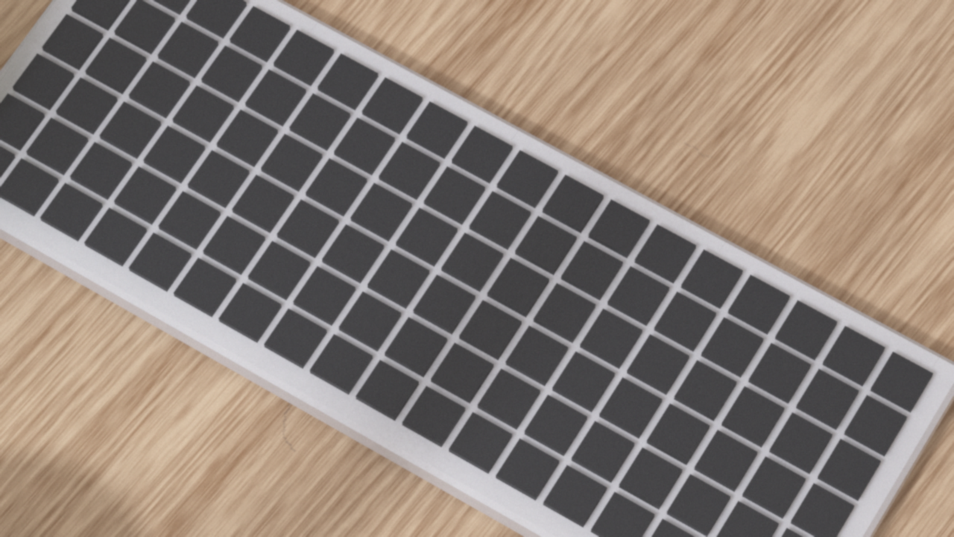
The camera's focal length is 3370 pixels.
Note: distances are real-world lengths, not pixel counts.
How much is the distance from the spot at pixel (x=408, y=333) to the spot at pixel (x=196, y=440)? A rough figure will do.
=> They're about 8 cm apart.
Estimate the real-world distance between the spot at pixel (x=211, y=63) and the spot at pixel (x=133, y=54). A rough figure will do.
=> That's roughly 3 cm.
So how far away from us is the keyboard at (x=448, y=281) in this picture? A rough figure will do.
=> It's roughly 119 cm from the lens.
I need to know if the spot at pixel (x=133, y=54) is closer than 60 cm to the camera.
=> No
